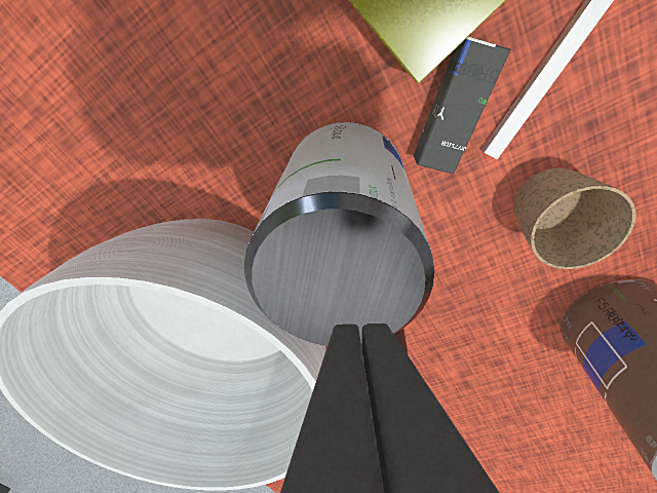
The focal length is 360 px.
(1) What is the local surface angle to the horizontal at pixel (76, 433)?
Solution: 89 degrees
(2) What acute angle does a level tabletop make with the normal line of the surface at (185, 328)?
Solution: 90 degrees
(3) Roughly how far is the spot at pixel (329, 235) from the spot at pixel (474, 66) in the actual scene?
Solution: 4.8 inches
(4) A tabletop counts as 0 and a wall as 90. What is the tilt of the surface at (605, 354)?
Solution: 90 degrees
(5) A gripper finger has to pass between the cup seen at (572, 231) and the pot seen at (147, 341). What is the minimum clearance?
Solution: 5.2 inches
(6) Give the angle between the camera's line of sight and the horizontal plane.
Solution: 58 degrees
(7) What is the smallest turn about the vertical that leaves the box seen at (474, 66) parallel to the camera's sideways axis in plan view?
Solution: 76 degrees
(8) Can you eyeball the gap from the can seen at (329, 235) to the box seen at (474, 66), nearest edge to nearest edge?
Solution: 0.3 inches
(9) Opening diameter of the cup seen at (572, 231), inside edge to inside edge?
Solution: 1.9 inches
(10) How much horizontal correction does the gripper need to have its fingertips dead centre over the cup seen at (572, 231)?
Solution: 4.8 inches
